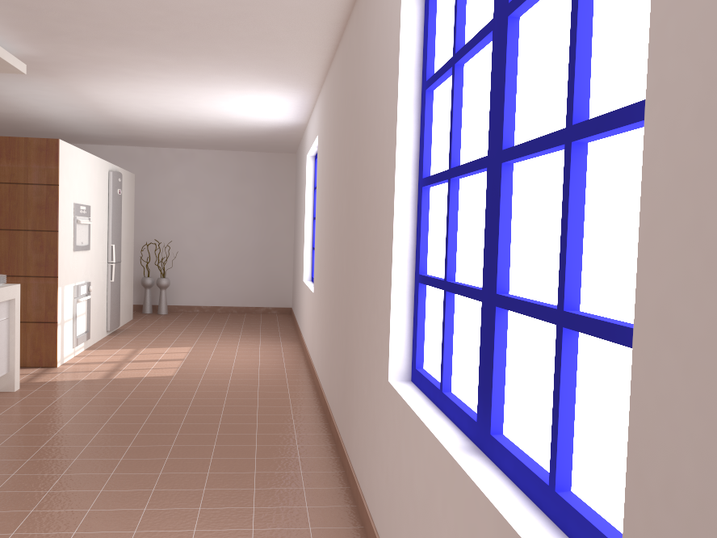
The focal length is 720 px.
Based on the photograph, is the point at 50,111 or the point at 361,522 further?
the point at 50,111

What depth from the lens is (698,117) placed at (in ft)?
2.54

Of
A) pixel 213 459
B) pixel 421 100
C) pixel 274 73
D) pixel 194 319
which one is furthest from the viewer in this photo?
pixel 194 319

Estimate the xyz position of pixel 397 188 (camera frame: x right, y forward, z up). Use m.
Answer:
(0.14, 2.57, 0.29)

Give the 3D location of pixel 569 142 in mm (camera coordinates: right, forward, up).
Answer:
(385, 1310, 230)

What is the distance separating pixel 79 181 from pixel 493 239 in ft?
19.8

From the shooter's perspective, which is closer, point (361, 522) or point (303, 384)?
point (361, 522)

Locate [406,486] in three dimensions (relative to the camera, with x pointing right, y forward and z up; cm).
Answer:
(15, 223, -68)

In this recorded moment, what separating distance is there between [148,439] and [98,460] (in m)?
0.44

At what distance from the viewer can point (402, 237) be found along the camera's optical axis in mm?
2579

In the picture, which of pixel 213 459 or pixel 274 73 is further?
pixel 274 73

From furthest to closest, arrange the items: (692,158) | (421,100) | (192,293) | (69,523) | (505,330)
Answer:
(192,293), (69,523), (421,100), (505,330), (692,158)

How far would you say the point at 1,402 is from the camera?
496cm

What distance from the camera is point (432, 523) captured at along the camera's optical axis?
1890 mm

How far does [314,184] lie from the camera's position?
8.18 metres

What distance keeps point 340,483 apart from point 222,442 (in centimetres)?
95

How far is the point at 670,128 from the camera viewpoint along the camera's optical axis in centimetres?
83

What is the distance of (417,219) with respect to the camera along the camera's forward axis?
101 inches

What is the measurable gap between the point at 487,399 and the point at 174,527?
1793 mm

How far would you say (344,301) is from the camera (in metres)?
4.06

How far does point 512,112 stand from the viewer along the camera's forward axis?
168 cm

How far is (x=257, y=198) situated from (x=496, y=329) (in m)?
9.66

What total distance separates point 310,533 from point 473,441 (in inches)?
54.3
